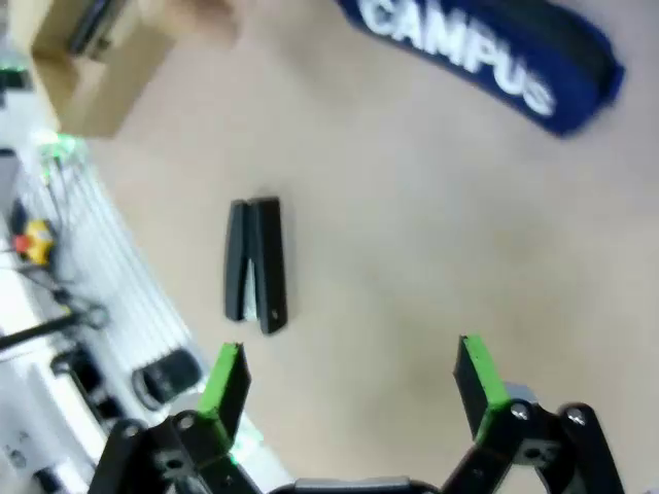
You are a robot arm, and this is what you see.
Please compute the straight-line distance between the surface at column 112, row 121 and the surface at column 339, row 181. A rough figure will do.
Approximately 0.29 m.

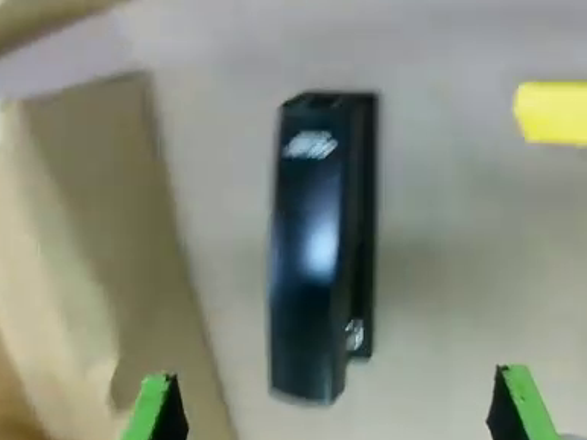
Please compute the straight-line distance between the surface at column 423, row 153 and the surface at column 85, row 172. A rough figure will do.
Approximately 0.14 m.

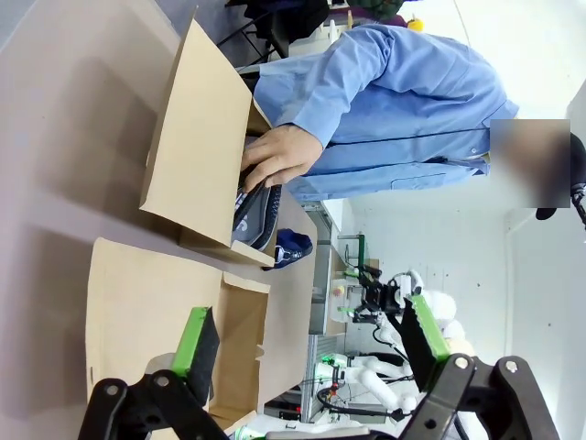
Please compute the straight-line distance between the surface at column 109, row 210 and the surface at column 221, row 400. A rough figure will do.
Approximately 0.40 m.

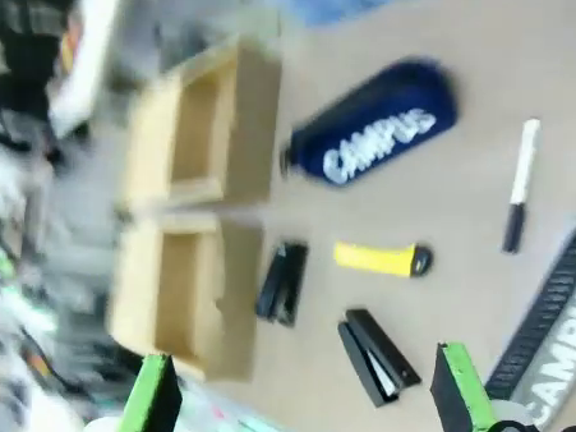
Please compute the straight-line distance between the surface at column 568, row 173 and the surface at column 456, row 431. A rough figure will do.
Approximately 0.38 m.

